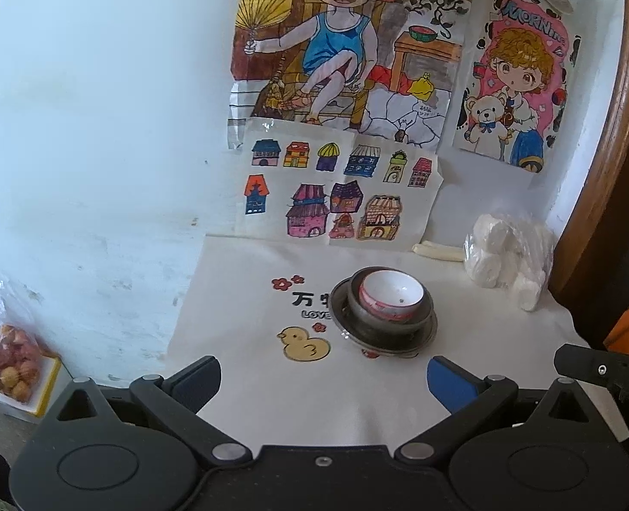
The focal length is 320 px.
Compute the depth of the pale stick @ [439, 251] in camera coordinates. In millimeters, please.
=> It's 648 millimeters away.
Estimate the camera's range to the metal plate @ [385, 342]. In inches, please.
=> Around 16.3 inches.
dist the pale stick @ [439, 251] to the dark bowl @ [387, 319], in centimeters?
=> Estimated: 30.4 centimeters.
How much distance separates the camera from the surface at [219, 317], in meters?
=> Approximately 0.449 meters.
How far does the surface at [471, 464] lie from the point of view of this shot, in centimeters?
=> That's 4.8 centimeters.
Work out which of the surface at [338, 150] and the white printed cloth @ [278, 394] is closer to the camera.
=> The closer one is the white printed cloth @ [278, 394].
